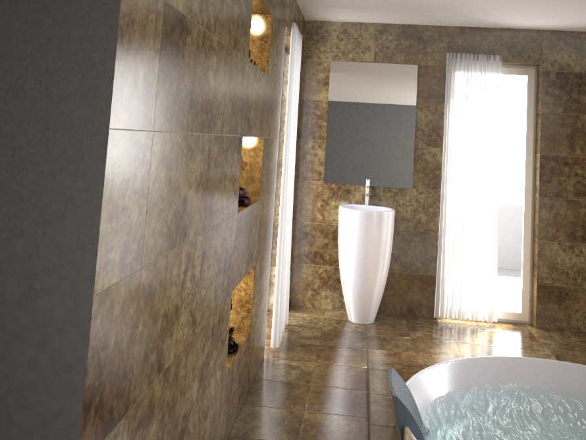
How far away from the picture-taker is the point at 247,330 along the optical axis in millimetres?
3397

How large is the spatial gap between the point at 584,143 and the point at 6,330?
4666 mm

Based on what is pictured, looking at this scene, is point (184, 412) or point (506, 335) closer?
point (184, 412)

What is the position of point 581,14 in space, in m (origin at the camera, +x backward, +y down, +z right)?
(-4.04, -1.52, 2.19)

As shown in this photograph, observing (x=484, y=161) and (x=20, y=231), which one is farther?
(x=484, y=161)

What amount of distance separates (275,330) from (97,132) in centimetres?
302

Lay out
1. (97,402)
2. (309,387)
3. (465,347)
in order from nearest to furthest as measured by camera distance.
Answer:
(97,402) → (309,387) → (465,347)

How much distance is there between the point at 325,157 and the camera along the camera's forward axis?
16.4 ft

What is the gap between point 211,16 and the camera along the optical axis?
1.92 m

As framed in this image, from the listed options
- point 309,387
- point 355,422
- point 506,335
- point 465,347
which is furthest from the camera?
point 506,335

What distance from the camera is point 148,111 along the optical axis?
57.4 inches

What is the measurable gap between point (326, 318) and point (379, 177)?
123cm

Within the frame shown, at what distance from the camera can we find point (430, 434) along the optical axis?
3.00 m

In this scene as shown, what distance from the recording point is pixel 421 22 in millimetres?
4669

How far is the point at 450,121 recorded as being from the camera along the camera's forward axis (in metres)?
4.83

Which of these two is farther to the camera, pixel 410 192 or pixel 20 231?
pixel 410 192

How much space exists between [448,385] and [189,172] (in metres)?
2.24

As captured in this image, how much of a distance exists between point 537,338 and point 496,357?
129cm

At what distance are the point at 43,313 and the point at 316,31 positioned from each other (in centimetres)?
407

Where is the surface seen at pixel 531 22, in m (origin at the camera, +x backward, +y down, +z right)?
(-4.38, -1.58, 1.95)

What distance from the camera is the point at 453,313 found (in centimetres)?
500

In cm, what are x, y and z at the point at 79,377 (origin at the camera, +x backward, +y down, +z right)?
(-132, 32, -45)

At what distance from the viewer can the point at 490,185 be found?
4868mm
